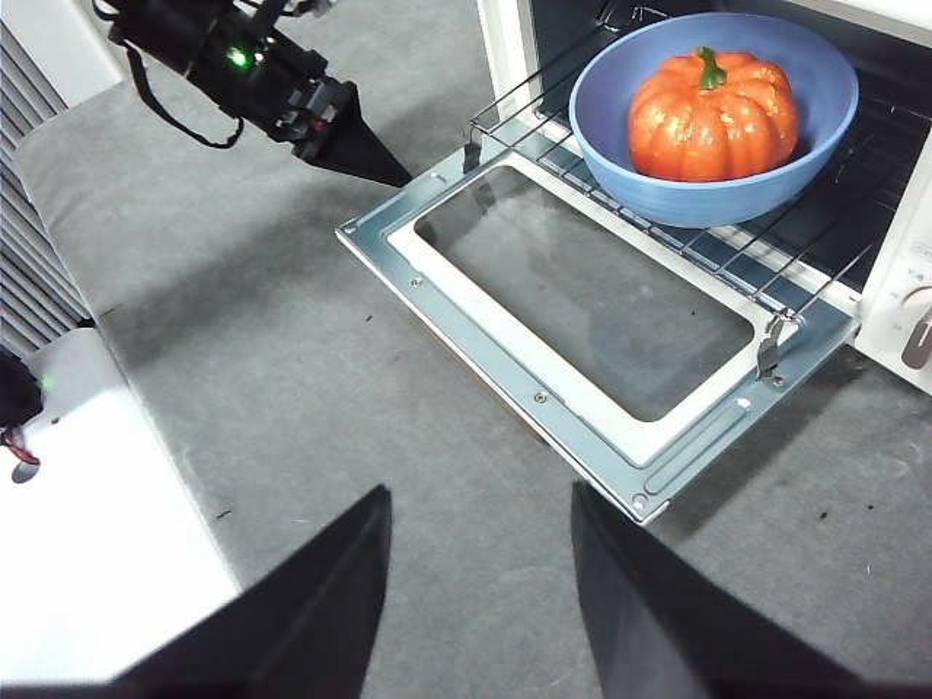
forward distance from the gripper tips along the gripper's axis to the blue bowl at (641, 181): 21.1 centimeters
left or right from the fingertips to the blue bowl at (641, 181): Right
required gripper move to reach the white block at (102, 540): Left 22.5 centimeters, down 17.9 centimeters and forward 22.3 centimeters
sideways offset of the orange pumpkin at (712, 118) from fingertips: Right 11.0 centimeters
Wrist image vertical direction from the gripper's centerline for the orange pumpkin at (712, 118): Up
